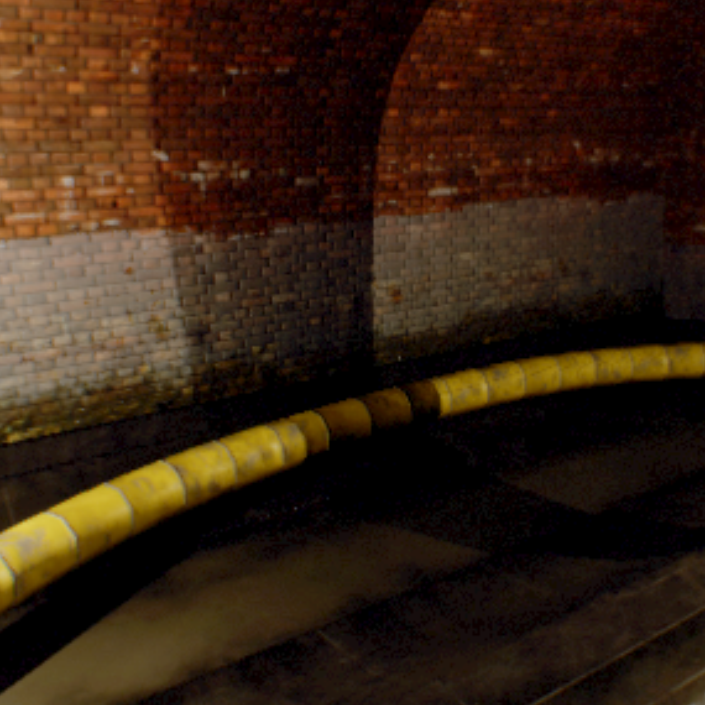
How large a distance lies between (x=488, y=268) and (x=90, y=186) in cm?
439

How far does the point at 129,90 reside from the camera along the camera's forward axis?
6.60 m

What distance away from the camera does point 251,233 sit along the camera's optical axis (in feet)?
24.7

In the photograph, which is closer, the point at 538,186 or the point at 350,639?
the point at 350,639

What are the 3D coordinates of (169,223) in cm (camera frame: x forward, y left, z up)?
(714, 157, 115)

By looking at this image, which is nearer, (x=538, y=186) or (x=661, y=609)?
(x=661, y=609)

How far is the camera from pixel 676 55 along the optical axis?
30.5 ft

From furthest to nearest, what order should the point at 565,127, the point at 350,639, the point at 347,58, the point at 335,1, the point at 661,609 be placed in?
the point at 565,127 > the point at 347,58 > the point at 335,1 > the point at 350,639 > the point at 661,609

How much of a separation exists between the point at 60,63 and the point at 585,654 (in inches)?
218

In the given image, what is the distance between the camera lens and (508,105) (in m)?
8.55

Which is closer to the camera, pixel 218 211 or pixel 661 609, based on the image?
pixel 661 609

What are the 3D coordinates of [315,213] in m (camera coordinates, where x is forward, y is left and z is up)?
(7.81, 0.32, 1.38)

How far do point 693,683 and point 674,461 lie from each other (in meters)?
4.01

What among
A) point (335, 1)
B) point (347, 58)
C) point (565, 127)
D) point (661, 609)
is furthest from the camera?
point (565, 127)

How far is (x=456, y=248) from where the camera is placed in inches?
344

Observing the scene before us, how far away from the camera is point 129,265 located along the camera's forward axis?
23.1ft

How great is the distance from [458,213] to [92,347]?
4046 mm

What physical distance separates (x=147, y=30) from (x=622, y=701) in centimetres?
574

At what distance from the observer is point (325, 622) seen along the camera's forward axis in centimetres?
513

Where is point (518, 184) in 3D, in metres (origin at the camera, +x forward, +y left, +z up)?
(9.00, -1.97, 1.98)

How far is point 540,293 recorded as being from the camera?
951 centimetres

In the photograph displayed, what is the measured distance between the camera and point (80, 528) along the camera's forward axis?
532 centimetres

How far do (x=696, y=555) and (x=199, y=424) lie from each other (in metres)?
4.57
